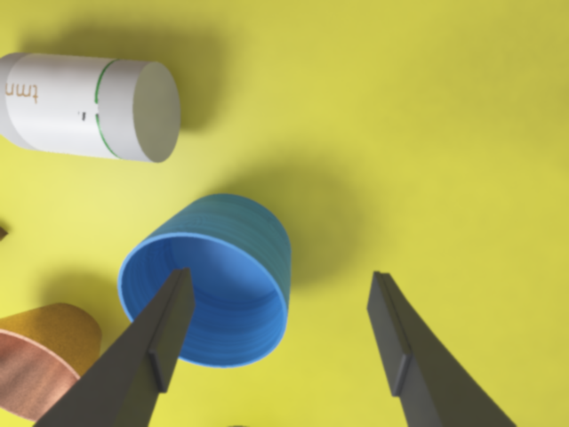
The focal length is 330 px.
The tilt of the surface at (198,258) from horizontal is 0°.
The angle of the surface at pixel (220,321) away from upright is 6°.
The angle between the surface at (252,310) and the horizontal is 84°.
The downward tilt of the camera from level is 62°.
